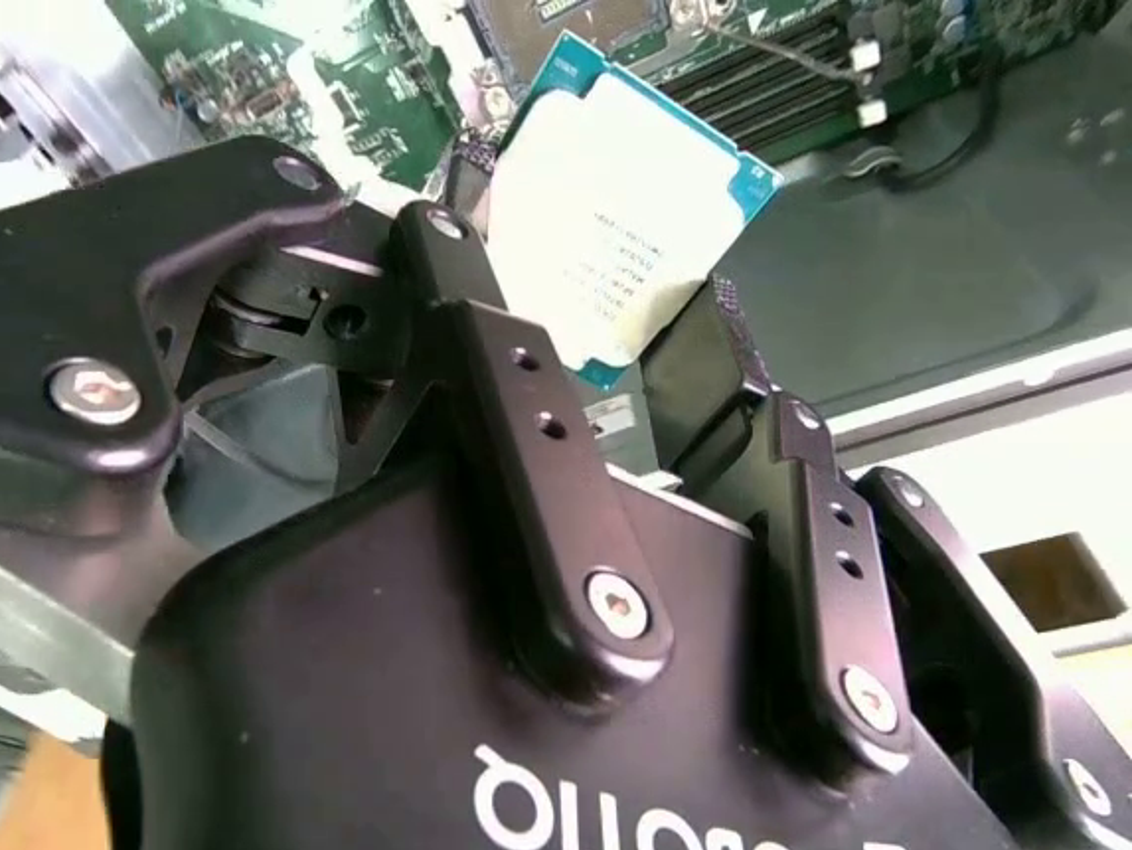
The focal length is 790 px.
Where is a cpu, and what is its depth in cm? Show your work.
Position in the image: (629, 208)
Edges: (500, 153), (698, 287)
Span in pixels = √((698 - 500)² + (287 - 153)²) = 239 px
Actual span ≈ 4.0 cm
Distance = focal length · actual span / span in pixels = 790 · 4.0 / 239 = 13.2 cm
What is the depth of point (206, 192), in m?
0.085
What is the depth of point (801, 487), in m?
0.091
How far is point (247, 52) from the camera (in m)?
0.275
